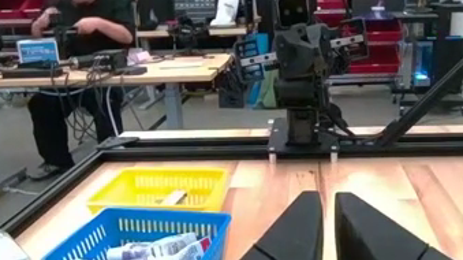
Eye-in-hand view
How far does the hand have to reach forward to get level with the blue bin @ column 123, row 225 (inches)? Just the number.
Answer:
13.5
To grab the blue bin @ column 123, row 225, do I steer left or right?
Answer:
left
